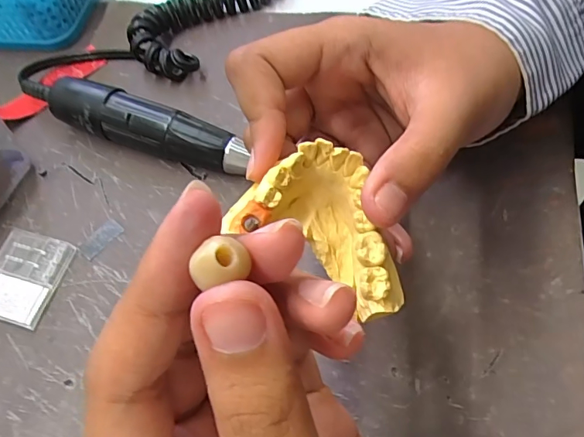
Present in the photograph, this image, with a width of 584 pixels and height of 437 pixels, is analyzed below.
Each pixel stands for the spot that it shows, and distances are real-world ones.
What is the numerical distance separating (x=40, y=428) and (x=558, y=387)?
0.731ft

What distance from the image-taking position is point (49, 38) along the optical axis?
288 millimetres

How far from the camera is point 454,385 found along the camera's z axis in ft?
0.643

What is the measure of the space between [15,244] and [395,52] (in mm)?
202

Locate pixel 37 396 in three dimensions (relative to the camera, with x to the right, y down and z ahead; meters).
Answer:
(-0.114, 0.080, 0.204)

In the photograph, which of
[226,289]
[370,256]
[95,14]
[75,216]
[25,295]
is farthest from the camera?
[95,14]

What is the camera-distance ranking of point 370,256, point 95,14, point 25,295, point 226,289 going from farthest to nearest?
point 95,14
point 25,295
point 370,256
point 226,289

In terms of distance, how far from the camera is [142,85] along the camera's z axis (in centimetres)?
28.4

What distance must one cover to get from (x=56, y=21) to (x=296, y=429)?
0.968 feet

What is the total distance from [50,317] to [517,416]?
0.703 feet

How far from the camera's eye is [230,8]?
0.299 m

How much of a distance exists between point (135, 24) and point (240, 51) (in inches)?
6.03

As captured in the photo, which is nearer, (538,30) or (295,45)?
(295,45)

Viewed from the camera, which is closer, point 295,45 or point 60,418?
point 295,45

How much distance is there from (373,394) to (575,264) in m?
0.114

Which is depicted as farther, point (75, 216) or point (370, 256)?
point (75, 216)

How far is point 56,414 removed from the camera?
7.88 inches

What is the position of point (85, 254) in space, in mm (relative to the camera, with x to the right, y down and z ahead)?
(-105, 18, 233)

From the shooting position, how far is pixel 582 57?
0.203m

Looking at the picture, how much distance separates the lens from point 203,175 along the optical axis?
249 mm

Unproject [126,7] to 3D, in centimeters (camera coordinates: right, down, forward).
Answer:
(-11.4, -14.5, 31.4)

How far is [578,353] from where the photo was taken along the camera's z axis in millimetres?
198

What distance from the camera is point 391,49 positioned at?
165 millimetres
